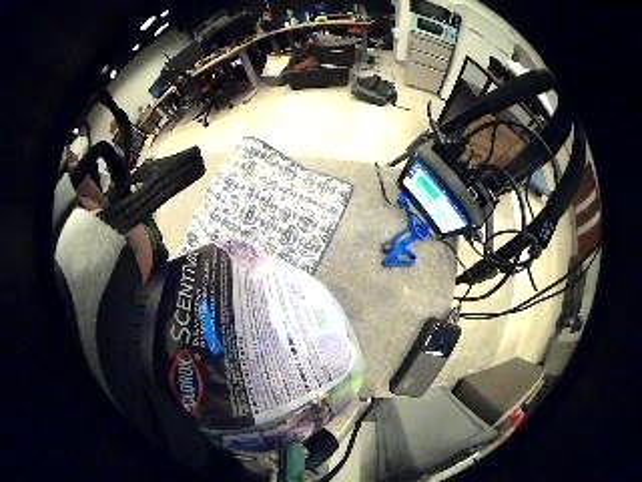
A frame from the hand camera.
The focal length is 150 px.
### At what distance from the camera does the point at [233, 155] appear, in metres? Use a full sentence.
The point at [233, 155] is at a depth of 0.252 m.

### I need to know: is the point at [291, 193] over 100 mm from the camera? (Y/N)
Y

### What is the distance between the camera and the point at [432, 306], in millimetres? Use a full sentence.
The distance between the lens and the point at [432, 306] is 208 mm.

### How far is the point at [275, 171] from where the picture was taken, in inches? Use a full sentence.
The point at [275, 171] is at a depth of 10.6 in.

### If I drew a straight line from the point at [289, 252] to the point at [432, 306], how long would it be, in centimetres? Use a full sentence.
Measured point to point, the point at [289, 252] and the point at [432, 306] are 26.5 cm apart.

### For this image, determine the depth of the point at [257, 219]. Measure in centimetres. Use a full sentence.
The distance from the camera to the point at [257, 219] is 26.5 cm.

